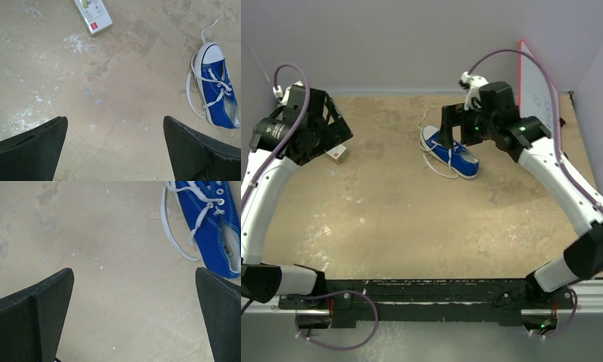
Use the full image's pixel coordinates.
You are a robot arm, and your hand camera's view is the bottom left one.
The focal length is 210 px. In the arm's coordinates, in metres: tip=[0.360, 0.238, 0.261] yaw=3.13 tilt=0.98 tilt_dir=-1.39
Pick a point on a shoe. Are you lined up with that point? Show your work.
Shoe: pixel (209, 222)
Spot straight below the gripper: (171, 265)
Gap right in the image ~ 0.066 m
Gap up in the image ~ 0.069 m
Image right, in the arm's axes = (cos(yaw), sin(yaw)) = (cos(3.13), sin(3.13)) = (-1.000, 0.012)
Image up, in the arm's axes = (-sin(yaw), cos(yaw)) = (-0.012, -1.000)
Move = gap right * image right + gap up * image up = 0.066 * (-1.000, 0.012) + 0.069 * (-0.012, -1.000) = (-0.067, -0.068) m
New position = tip + move = (0.360, 0.238) + (-0.067, -0.068) = (0.293, 0.170) m
Length of the move = sqrt((-0.067)**2 + (-0.068)**2) = 0.095 m
Lined up (within 0.02 m)? 0.095 >= 0.02, so no
